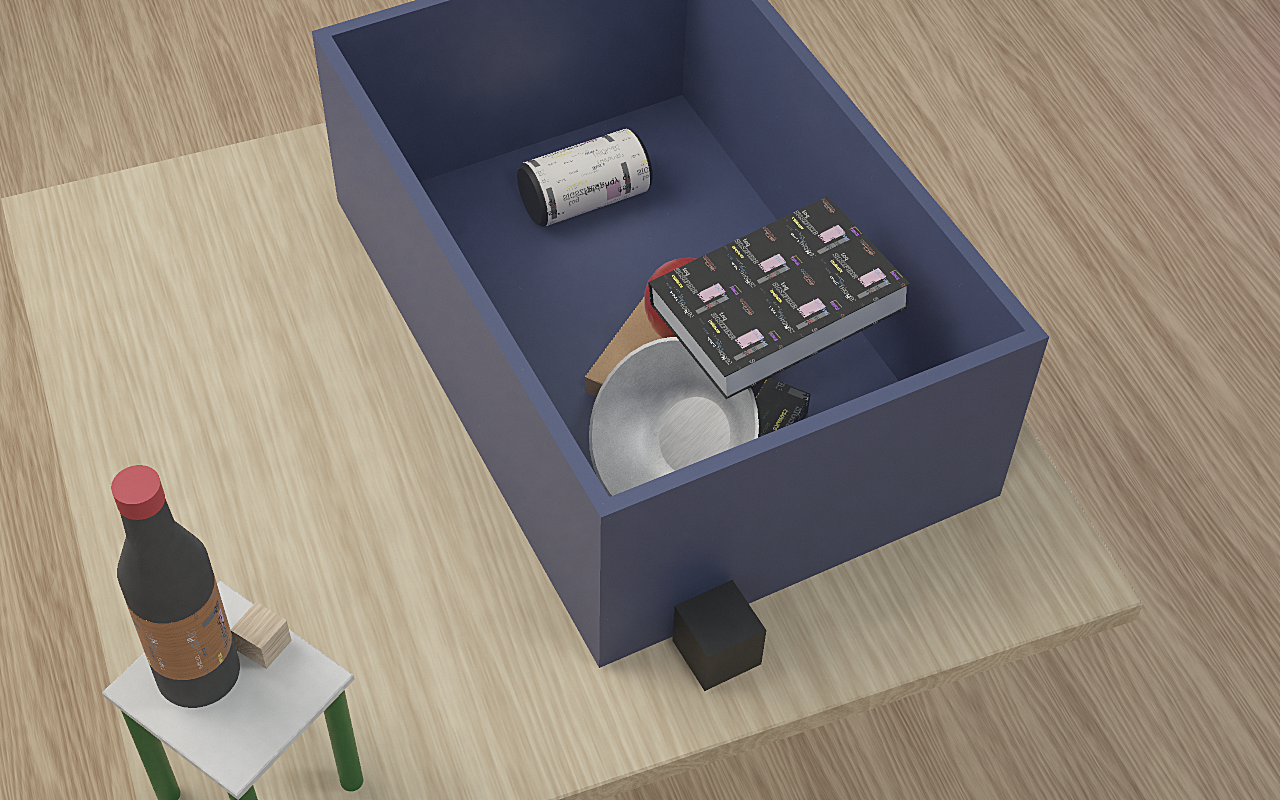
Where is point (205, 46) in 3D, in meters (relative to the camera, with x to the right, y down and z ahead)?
(-0.693, -0.564, 2.901)

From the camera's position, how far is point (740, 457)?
1.375 m

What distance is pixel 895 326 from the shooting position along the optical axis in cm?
167.0

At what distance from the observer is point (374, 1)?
2978mm

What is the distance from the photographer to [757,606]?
1551 mm

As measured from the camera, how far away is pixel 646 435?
5.263ft

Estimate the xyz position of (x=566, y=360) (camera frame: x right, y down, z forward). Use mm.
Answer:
(-69, -37, 1710)

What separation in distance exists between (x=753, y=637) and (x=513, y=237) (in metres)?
0.534

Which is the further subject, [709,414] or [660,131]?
[660,131]

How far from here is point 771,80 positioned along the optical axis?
172.7 cm

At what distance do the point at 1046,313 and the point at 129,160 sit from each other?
54.18 inches

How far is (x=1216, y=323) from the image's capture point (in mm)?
2586

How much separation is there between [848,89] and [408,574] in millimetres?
1551

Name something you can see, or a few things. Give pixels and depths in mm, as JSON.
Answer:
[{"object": "bowl", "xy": [662, 417], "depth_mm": 1601}, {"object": "cube", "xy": [261, 635], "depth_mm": 1299}]

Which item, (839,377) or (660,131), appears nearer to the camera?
(839,377)

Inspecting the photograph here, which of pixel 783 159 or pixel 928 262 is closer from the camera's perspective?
pixel 928 262

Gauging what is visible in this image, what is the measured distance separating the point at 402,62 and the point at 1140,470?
1.206 meters

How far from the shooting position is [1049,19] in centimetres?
299.0
